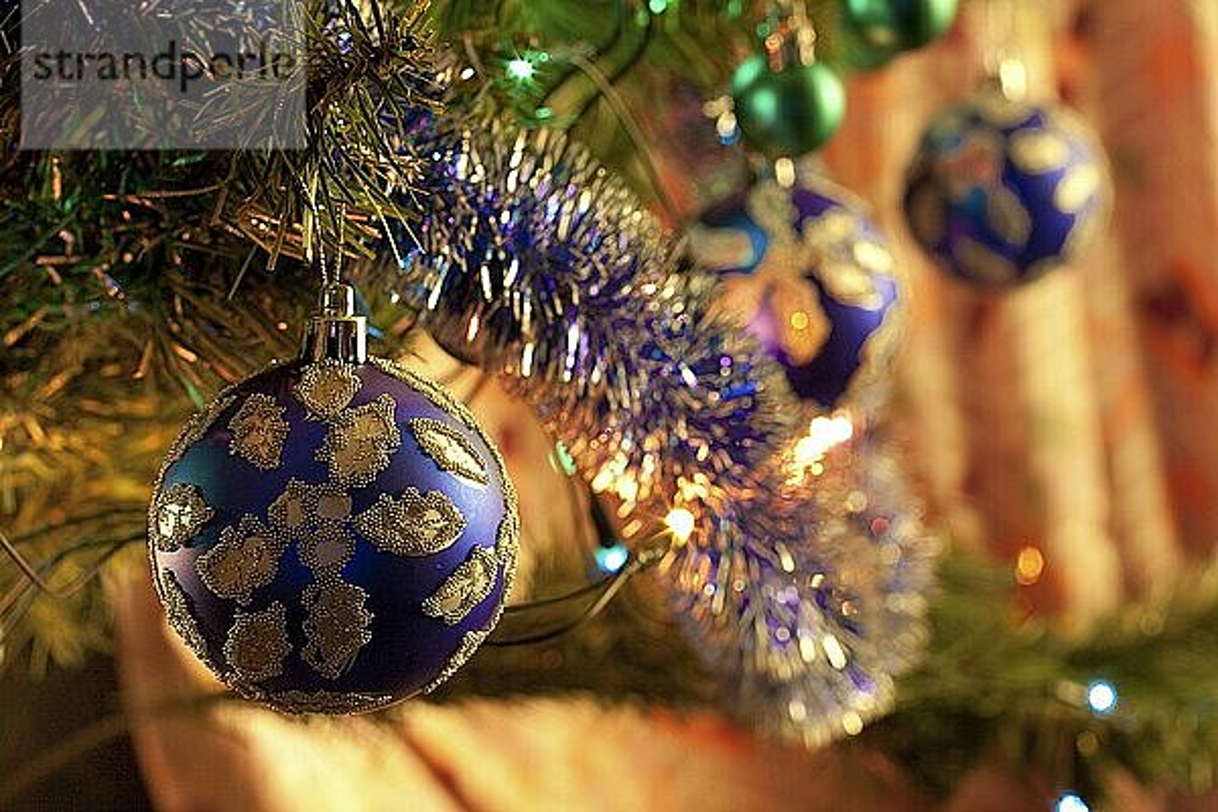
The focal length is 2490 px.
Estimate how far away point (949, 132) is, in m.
0.856
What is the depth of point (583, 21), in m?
0.733
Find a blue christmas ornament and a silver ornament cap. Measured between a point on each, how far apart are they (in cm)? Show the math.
Blue christmas ornament: pixel (331, 530), depth: about 48.7 cm
Silver ornament cap: pixel (335, 329), depth: about 50.8 cm
Gap in the image plane: about 4.0 cm
Depth gap = 50.8 - 48.7 = 2.1 cm
Straight-line distance = sqrt(gap in the image plane^2 + depth gap^2) = sqrt(4.0^2 + 2.1^2) = 4.5 cm
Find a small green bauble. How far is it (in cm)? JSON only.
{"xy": [788, 106], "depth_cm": 69.6}
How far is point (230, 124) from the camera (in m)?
0.497
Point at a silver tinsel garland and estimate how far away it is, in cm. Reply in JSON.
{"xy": [660, 417], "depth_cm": 57.9}
